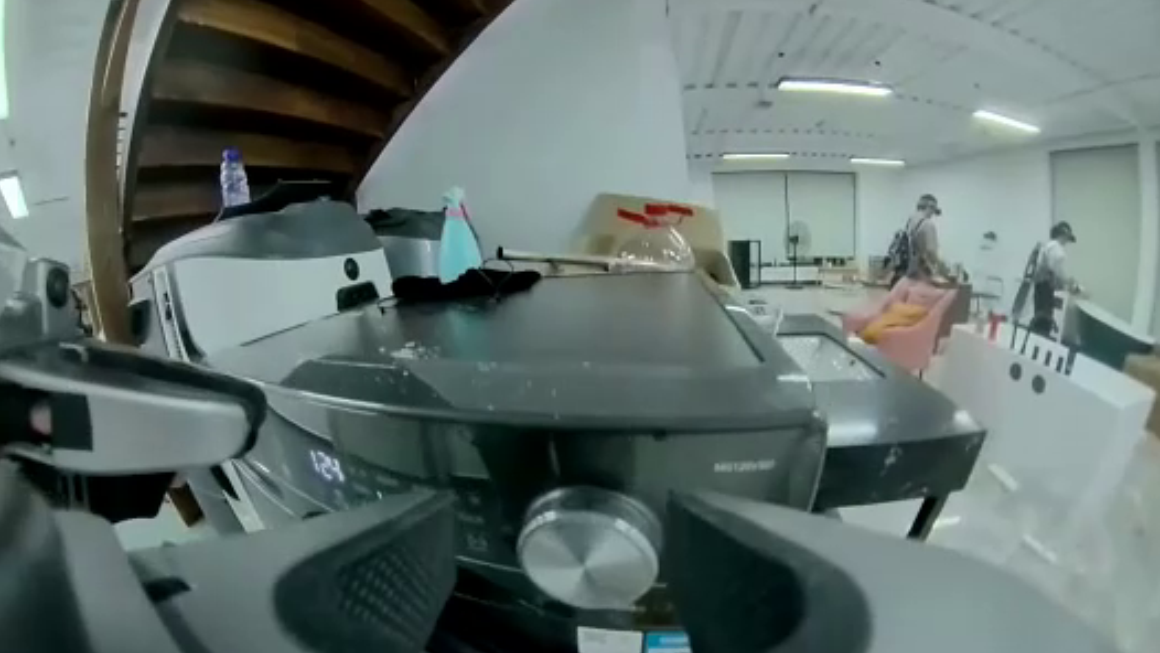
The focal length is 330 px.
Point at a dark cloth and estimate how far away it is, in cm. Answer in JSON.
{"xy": [479, 283], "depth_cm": 51.2}
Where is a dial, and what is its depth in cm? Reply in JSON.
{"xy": [587, 546], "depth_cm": 12.4}
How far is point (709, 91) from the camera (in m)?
3.247
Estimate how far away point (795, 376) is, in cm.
14.7
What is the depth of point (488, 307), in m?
0.408
